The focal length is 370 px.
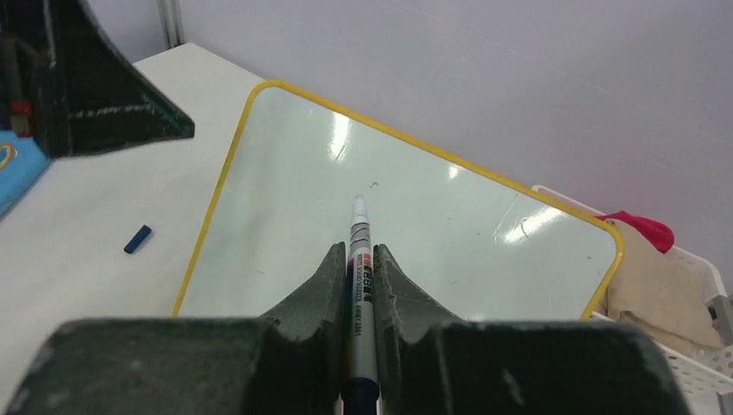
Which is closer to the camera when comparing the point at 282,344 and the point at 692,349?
the point at 282,344

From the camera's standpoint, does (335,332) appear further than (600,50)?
No

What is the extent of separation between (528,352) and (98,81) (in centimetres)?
23.7

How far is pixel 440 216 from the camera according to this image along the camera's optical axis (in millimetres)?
319

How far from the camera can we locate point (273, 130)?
13.17 inches

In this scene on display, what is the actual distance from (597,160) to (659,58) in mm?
161

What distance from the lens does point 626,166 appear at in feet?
1.88

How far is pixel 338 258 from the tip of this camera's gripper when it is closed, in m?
0.03

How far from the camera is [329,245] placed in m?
0.34

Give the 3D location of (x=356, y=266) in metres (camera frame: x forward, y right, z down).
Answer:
(0.139, -0.003, 0.021)

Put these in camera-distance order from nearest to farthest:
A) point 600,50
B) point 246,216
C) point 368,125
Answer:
point 368,125
point 246,216
point 600,50

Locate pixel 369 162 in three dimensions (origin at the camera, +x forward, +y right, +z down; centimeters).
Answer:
(32.4, 0.4, -4.0)

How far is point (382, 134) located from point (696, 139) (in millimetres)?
487

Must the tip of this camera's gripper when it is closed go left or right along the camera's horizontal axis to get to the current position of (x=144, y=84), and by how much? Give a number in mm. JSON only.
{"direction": "left", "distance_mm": 125}

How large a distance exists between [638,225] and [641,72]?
216 millimetres

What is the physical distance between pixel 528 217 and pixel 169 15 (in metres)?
0.84

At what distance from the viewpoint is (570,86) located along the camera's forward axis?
54.4 centimetres

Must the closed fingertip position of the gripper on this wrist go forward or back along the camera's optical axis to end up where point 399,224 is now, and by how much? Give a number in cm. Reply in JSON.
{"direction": "forward", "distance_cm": 17.6}

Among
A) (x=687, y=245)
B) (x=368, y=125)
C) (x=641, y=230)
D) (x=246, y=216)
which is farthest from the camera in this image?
(x=687, y=245)

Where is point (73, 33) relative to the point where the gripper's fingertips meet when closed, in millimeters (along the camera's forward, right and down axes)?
(26, -137, -100)

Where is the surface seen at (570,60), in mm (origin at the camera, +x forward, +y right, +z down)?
(524, 291, -210)

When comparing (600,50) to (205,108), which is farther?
(205,108)

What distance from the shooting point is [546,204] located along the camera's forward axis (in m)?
0.30

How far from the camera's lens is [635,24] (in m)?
0.47

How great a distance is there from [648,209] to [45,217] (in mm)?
871

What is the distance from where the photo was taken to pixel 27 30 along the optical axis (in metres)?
0.17

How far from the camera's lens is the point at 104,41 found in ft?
0.61
